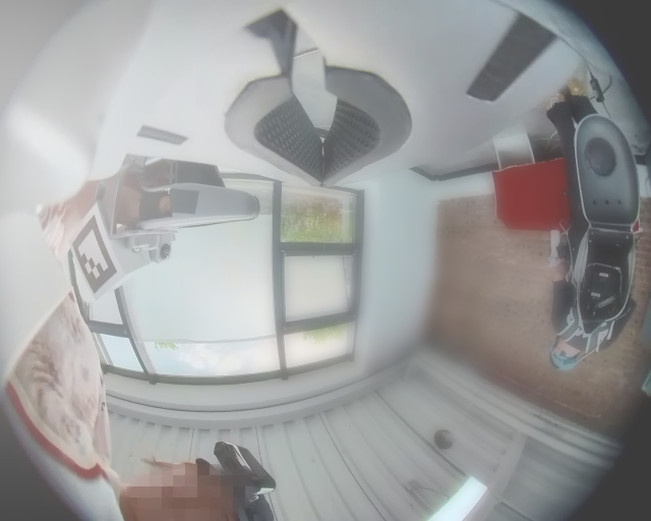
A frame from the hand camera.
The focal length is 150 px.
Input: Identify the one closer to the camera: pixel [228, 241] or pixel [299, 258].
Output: Should be pixel [228, 241].
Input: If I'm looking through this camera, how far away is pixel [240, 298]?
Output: 1.39 m from the camera.
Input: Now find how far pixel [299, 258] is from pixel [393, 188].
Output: 1.25 m
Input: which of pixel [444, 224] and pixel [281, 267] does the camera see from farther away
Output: I'd go with pixel [444, 224].
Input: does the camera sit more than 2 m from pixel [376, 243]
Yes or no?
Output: No
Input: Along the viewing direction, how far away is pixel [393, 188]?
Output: 1.45 m from the camera.
